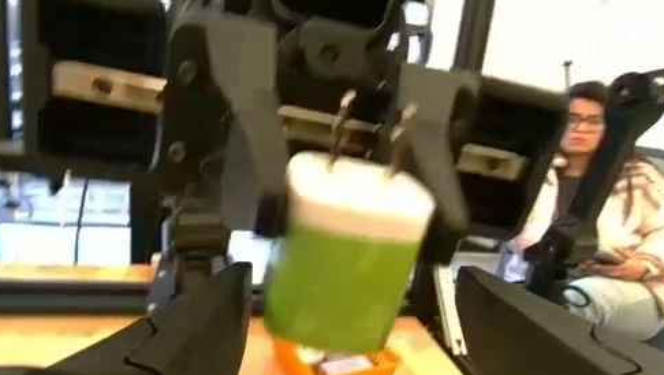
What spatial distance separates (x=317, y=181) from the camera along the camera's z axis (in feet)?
0.285

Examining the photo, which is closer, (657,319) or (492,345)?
(492,345)

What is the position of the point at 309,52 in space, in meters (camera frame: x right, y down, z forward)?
(-0.008, -0.049, 0.162)

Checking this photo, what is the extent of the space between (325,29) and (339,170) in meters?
0.089

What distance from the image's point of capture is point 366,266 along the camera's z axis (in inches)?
3.37

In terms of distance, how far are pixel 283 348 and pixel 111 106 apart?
1.402 ft

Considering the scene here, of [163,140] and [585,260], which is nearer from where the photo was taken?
[163,140]

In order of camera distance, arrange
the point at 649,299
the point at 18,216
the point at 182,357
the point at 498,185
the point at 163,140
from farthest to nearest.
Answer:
the point at 18,216 > the point at 649,299 > the point at 498,185 > the point at 163,140 > the point at 182,357

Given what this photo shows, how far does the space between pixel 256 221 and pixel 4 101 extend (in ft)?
3.715

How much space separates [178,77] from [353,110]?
65 mm

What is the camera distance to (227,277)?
3.71 inches

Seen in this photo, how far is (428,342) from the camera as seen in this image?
64.7 cm

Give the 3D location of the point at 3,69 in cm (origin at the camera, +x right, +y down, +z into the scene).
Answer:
(-71.5, -25.7, 93.1)

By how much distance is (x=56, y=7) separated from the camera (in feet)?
0.429

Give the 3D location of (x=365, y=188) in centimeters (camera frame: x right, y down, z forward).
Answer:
(0.6, 0.0, 8.7)

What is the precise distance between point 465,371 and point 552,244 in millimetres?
322

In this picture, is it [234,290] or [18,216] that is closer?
[234,290]

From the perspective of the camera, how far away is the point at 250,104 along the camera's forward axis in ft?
0.377

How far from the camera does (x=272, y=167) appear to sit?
9.3 centimetres

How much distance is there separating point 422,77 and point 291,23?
0.056m

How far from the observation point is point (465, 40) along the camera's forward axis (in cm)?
63.9

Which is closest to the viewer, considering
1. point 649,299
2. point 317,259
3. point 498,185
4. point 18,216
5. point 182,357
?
point 182,357

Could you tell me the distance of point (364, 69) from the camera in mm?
169
